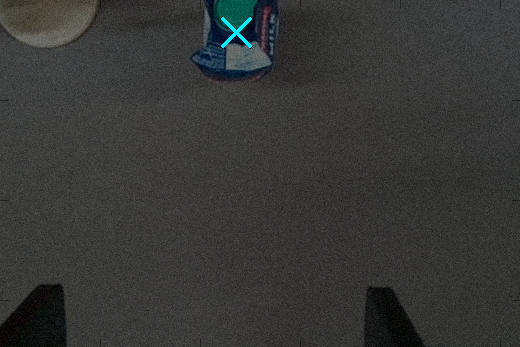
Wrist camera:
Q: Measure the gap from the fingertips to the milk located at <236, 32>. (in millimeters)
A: 284
